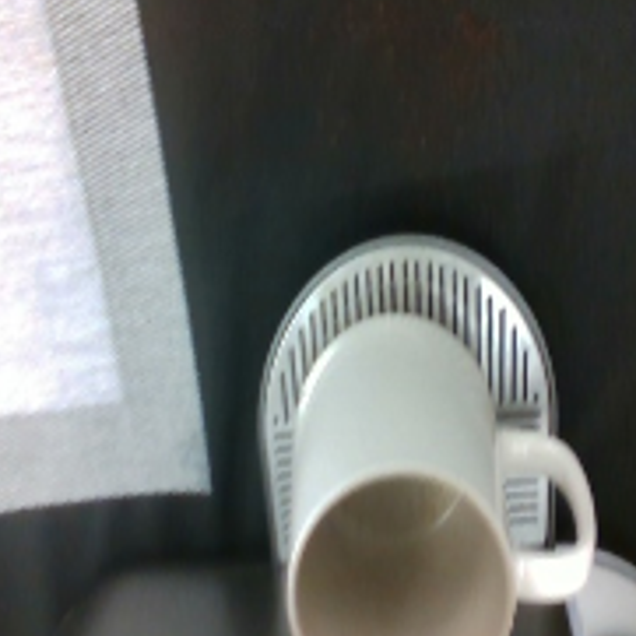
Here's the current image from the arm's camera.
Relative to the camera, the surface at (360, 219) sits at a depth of 42cm.
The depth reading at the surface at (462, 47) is 39cm.
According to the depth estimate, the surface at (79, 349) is 46cm from the camera.
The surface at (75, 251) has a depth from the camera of 44cm.
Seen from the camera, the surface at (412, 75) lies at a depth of 40cm.
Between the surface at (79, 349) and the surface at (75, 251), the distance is 4cm.
